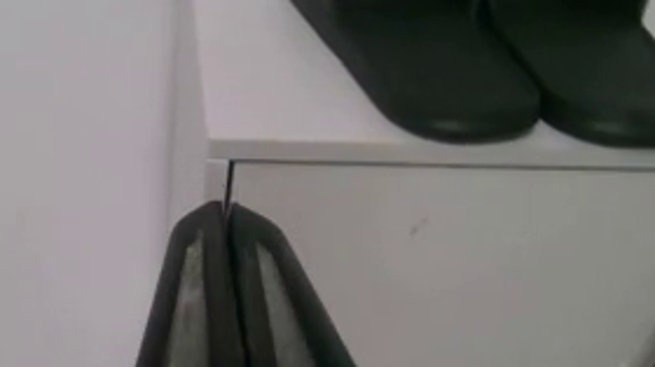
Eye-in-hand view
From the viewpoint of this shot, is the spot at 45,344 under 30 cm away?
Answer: No
